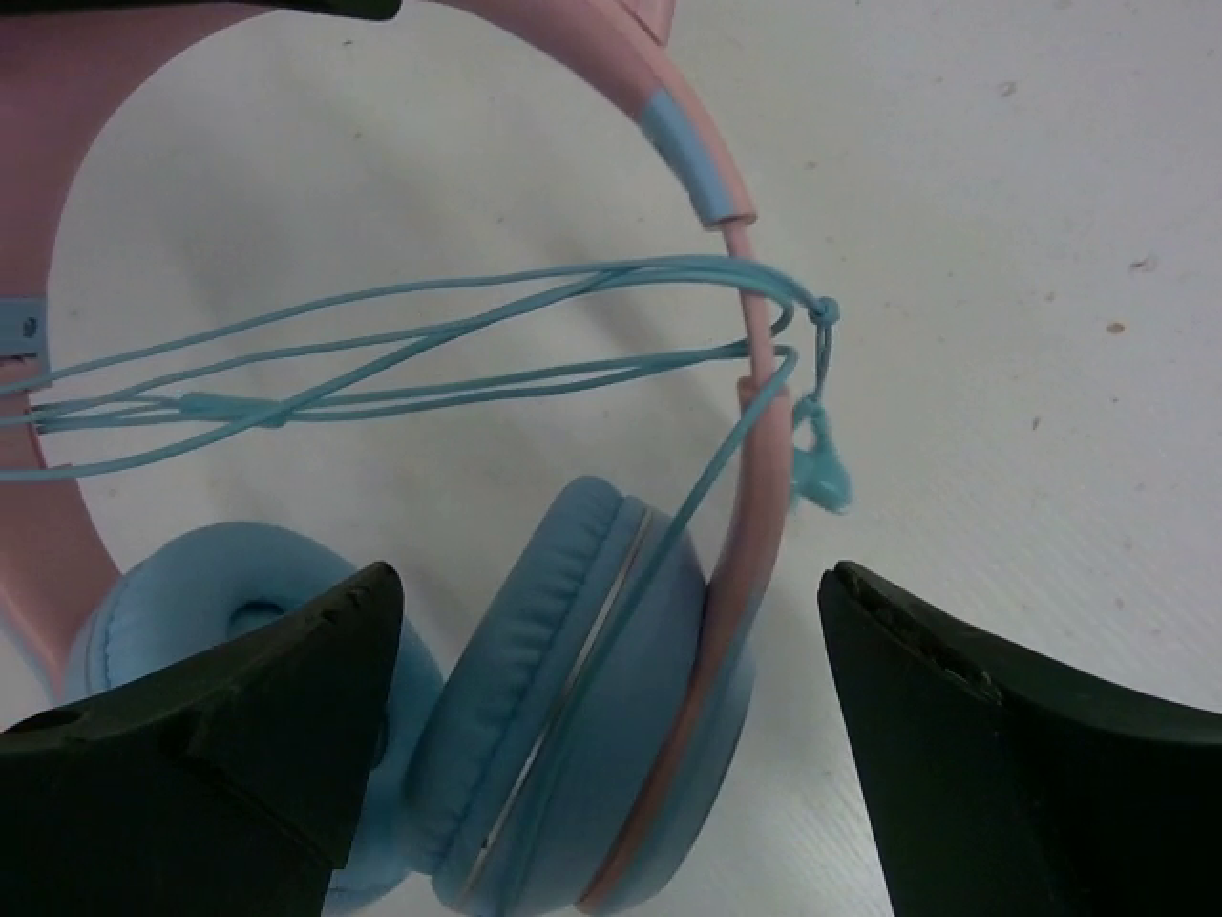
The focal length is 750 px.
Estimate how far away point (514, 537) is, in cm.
28.2
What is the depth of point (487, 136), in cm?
32.9
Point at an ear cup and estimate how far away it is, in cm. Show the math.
Position in the image: (499, 726)
Edges: (461, 660), (654, 757)
Span in pixels = sqrt((654 - 461)^2 + (757 - 660)^2) = 216 px
Real span: about 3.9 cm
Depth = focal length * real span / span in pixels = 750 * 3.9 / 216 = 13.5 cm
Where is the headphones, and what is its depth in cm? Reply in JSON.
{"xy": [545, 778], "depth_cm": 12.6}
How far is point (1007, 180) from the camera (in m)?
0.285
